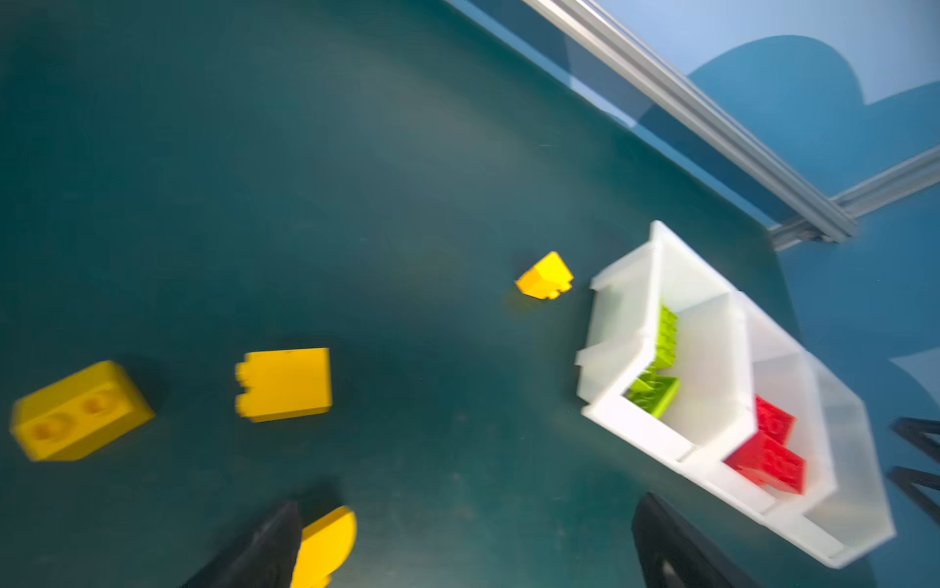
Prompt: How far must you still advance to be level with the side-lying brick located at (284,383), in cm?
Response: 8.3 cm

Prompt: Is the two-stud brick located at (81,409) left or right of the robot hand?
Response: left

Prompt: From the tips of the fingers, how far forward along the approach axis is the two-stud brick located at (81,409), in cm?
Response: 5.2 cm

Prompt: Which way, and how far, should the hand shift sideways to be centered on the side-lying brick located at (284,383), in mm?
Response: left 93 mm

